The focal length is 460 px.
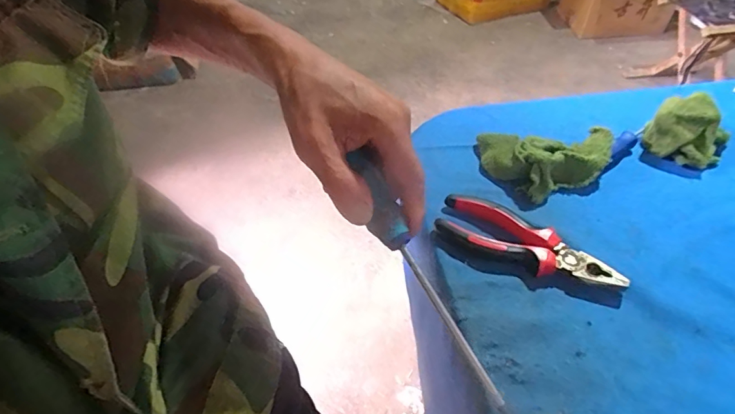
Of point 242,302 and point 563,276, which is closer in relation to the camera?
point 563,276

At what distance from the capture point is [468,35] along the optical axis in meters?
2.00

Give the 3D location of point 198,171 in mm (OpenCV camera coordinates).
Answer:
(-505, -107, 1370)

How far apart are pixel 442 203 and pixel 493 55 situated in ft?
5.41

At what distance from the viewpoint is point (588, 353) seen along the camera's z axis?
13.68 inches

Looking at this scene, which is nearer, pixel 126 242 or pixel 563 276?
pixel 126 242

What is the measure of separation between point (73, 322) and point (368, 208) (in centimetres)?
17.9

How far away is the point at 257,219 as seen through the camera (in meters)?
1.27

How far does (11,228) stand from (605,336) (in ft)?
1.27

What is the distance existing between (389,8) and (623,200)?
1.91 metres

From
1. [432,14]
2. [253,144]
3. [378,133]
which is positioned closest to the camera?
[378,133]

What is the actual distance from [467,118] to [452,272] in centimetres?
21.9

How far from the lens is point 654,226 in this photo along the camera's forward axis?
0.43 meters

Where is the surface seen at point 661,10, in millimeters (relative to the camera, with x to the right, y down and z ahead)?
(1172, -782, 1828)

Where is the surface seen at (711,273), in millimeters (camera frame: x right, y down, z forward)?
(294, 57, 393)

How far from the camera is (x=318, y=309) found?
1091 millimetres

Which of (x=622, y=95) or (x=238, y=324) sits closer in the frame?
(x=238, y=324)

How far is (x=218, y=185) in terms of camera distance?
4.425ft

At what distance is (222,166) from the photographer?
1.41 metres

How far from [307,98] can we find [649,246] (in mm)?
335

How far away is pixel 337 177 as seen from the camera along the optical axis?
1.009 ft

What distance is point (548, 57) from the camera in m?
1.87

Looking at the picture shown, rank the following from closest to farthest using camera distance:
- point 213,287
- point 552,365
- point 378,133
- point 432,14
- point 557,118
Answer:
point 378,133, point 552,365, point 213,287, point 557,118, point 432,14
